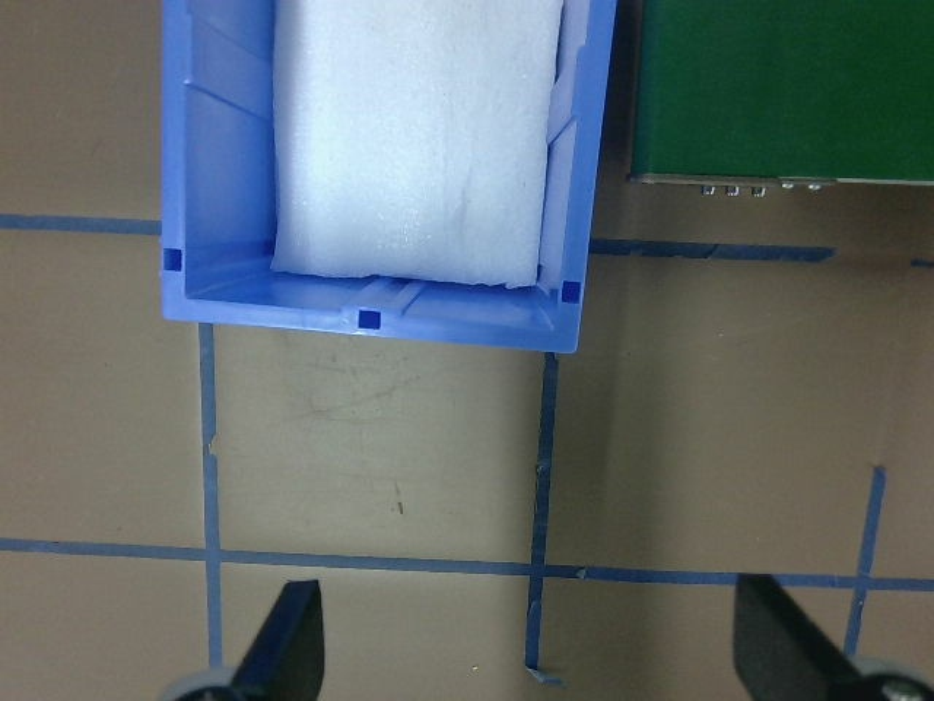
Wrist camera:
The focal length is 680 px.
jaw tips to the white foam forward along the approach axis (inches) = 10
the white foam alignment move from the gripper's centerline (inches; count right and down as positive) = [-2, -7]
